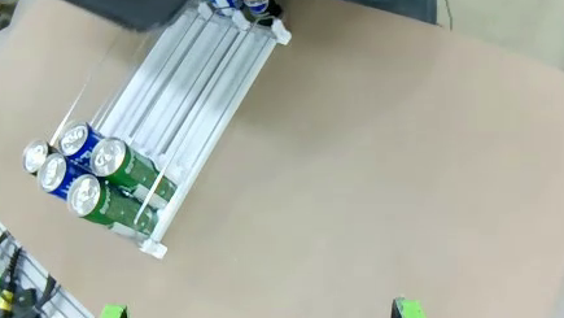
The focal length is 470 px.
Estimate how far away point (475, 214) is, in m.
0.52
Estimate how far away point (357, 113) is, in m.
0.61
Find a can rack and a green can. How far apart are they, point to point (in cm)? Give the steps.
Can rack: at (176, 103), depth ≈ 71.4 cm
Green can: at (94, 200), depth ≈ 52.7 cm
Difference in the image plane ≈ 14.9 cm
Depth difference = 71.4 - 52.7 = 18.7 cm
Distance = √(difference in the image plane² + depth difference²) = √(14.9² + 18.7²) = 23.9 cm
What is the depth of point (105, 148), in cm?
54.9
